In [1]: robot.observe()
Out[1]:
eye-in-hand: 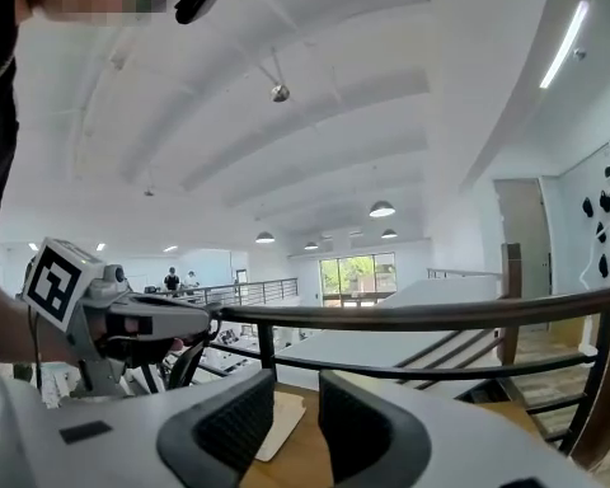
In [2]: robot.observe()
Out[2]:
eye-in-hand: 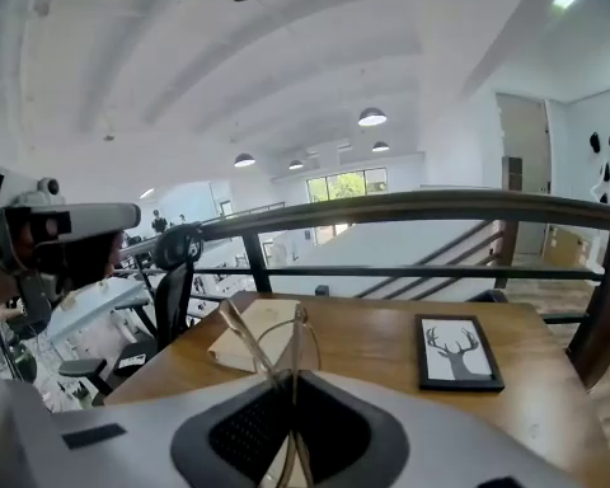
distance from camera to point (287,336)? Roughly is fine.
Estimated at 0.4 metres.
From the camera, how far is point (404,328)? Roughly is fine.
That's 0.4 metres.
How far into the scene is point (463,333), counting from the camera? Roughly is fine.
Depth: 0.3 metres.
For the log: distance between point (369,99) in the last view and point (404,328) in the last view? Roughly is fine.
approx 5.5 metres
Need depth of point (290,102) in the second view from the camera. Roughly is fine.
Roughly 4.0 metres from the viewpoint.
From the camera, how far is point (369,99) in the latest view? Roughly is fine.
I'd estimate 4.1 metres.
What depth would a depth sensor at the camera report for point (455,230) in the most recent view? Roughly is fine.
Estimated at 1.6 metres.
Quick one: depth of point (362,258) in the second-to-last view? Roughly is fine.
6.0 metres, roughly.
